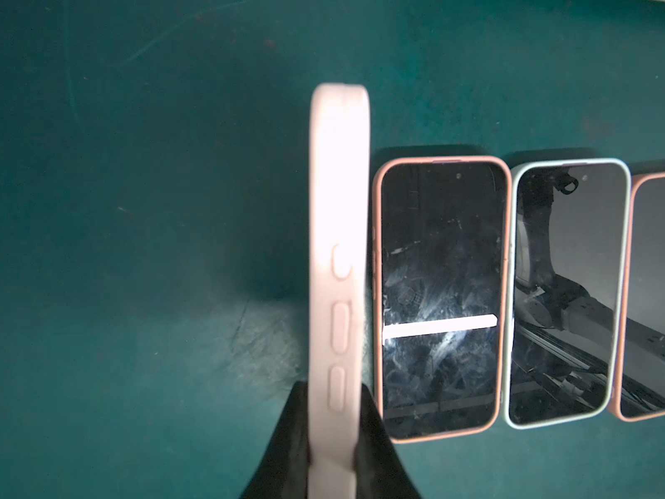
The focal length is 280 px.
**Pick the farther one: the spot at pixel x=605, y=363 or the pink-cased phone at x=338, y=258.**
the spot at pixel x=605, y=363

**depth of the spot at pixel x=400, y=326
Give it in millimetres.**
roughly 152 millimeters

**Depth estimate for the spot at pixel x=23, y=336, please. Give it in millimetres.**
roughly 134 millimeters

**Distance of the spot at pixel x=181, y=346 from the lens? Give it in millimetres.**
roughly 145 millimeters

